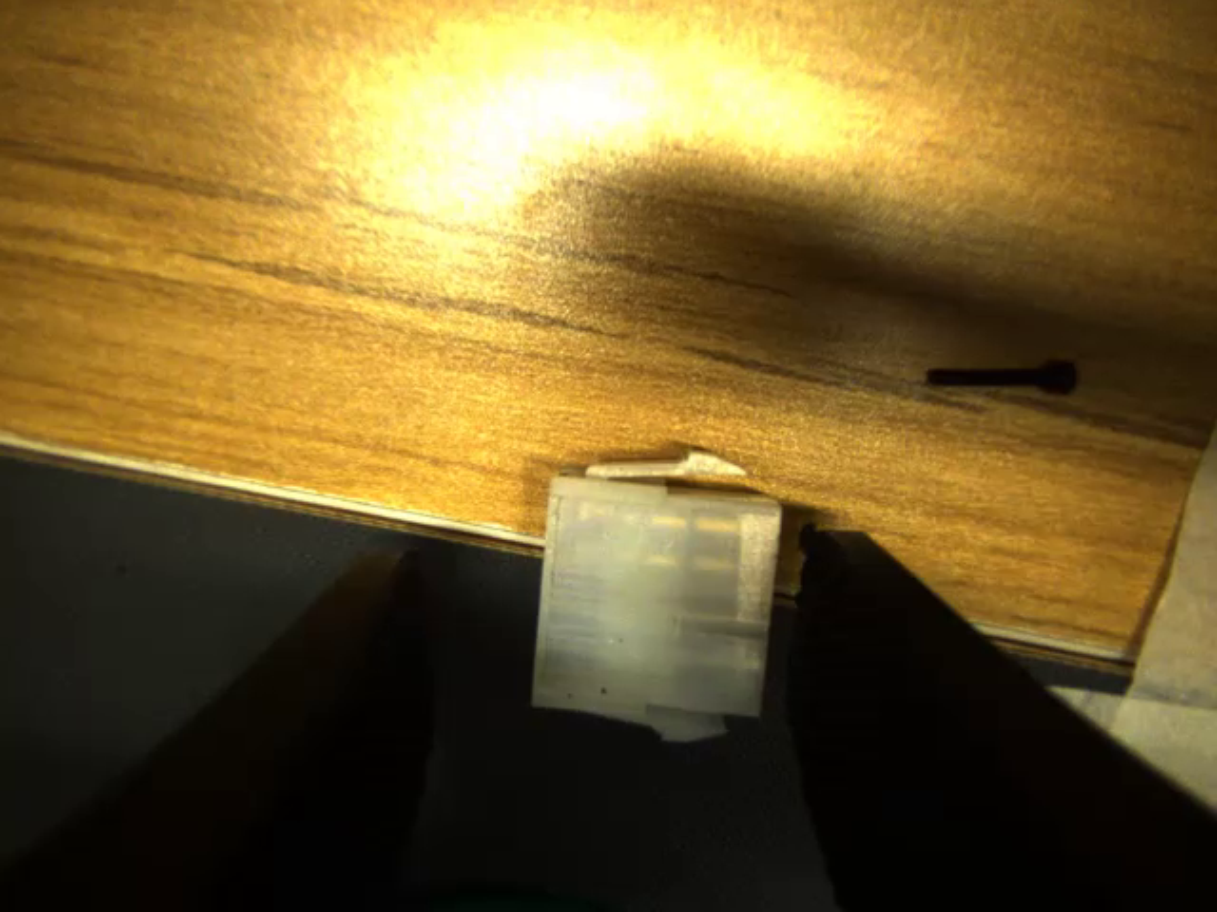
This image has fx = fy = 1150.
Q: check: width of the tiny whitish plastic terminal < 5 cm?
A. Yes
B. No
A: A
Q: How far from the camera would you say the tiny whitish plastic terminal is?
A. 20.8 cm
B. 13.6 cm
C. 31.6 cm
D. 9.0 cm
A: B
